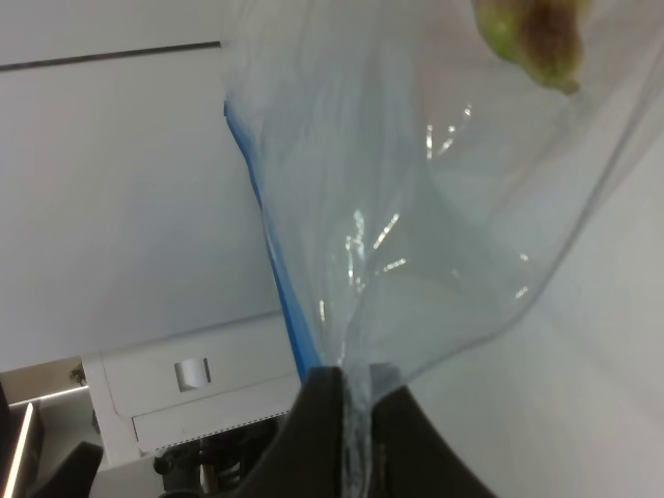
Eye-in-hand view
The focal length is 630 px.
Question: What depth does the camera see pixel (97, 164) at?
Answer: About 64.2 cm.

